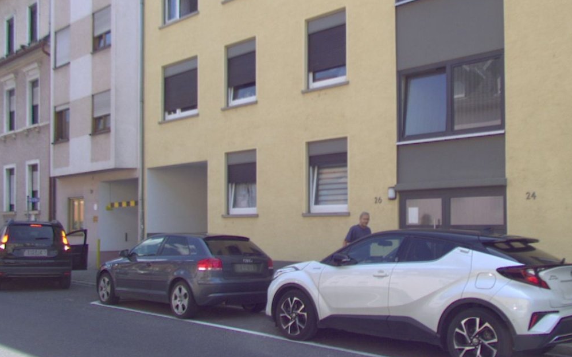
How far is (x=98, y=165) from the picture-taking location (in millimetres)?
18750

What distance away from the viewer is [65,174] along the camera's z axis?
20317 mm

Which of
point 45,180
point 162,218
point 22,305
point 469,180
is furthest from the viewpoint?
point 45,180

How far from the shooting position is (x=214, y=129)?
15.4 m

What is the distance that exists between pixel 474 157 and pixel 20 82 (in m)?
20.8

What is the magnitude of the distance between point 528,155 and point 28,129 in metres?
20.3

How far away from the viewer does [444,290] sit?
241 inches

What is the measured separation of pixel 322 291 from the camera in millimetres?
7250

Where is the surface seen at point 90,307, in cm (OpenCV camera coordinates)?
(-375, 242, 1114)

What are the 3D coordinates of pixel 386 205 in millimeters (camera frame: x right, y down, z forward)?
(2045, 535, 11452)

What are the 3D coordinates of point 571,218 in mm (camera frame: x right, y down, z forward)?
(4579, 611, 8916)

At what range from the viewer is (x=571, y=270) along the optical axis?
231 inches

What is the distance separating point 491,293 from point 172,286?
18.7 ft

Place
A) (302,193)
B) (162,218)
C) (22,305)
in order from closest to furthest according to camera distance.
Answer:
(22,305), (302,193), (162,218)

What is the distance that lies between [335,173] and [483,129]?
386 centimetres

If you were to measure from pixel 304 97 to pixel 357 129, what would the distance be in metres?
1.74

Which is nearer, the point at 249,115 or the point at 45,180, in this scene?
the point at 249,115

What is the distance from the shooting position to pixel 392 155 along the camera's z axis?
11.4 m

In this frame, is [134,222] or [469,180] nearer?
[469,180]

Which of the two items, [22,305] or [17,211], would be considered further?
[17,211]

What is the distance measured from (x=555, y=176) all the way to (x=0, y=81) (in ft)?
80.9

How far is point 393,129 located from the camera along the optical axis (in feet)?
37.7

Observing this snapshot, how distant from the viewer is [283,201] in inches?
532
